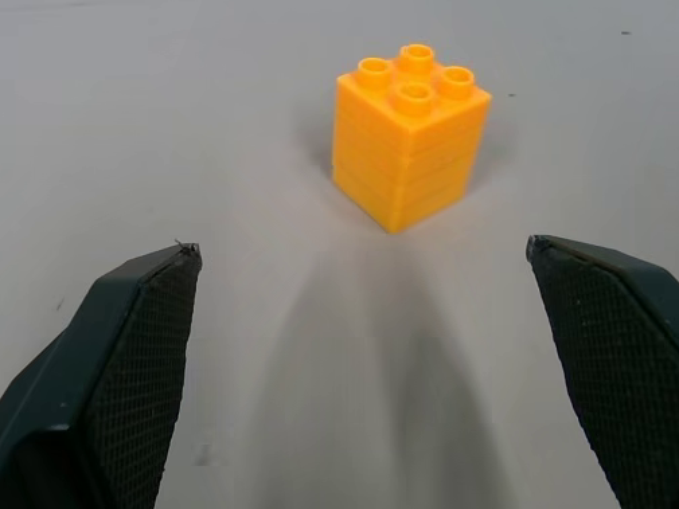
> nearer the camera? the point at (278, 277) or the point at (672, 493)
The point at (672, 493).
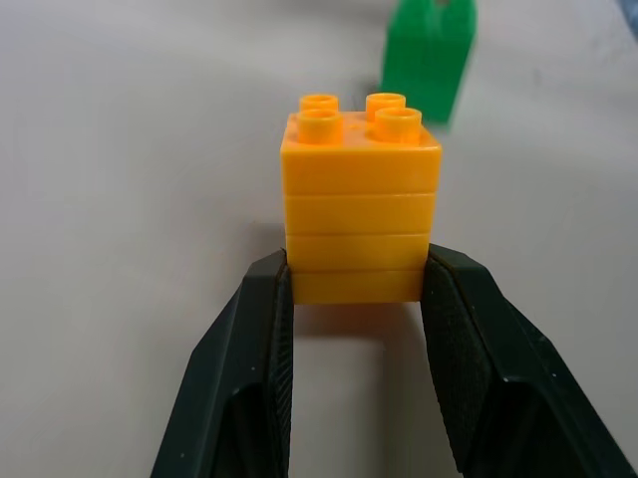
> nearer the camera? the point at (553, 359) or the point at (390, 104)
The point at (553, 359).
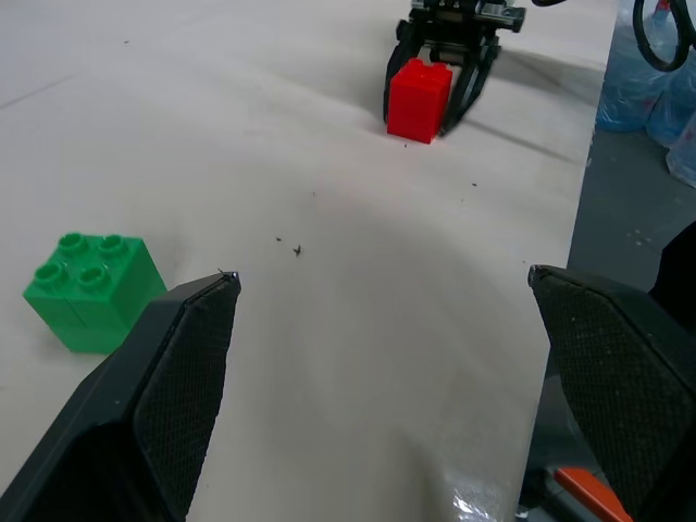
> nearer the camera? the point at (628, 319) or the point at (465, 97)
The point at (628, 319).
